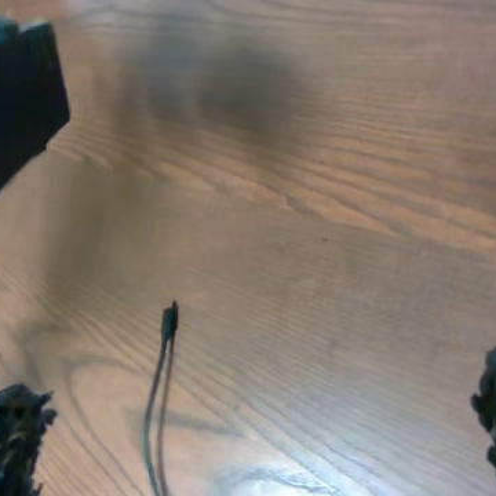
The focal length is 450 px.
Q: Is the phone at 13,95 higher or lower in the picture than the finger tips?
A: Higher.
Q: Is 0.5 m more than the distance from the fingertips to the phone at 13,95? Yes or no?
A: Yes.
